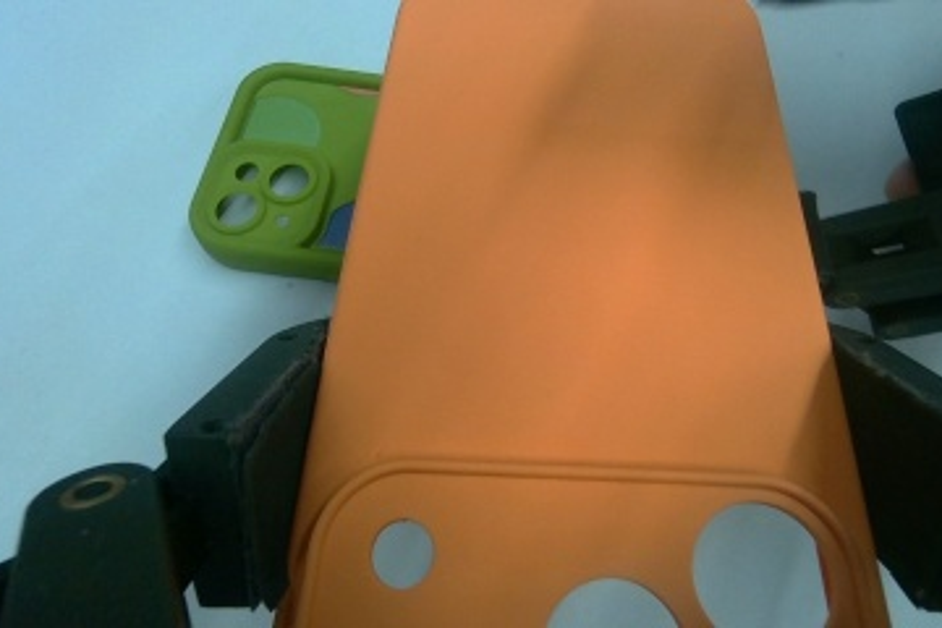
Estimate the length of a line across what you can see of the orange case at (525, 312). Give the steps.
True span: about 6.7 cm
Edges: (337, 314), (821, 311)
Span in the image = sqrt((821 - 337)^2 + (314 - 311)^2) = 484 px
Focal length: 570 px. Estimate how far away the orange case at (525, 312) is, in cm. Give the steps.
Distance = focal length * true span / span in the image = 570 * 6.7 / 484 = 7.9 cm
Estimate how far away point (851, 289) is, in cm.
12.3
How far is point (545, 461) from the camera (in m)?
0.069
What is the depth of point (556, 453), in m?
0.070
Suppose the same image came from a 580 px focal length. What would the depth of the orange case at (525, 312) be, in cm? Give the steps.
Distance = focal length * true span / span in the image = 580 * 6.7 / 484 = 8.0 cm
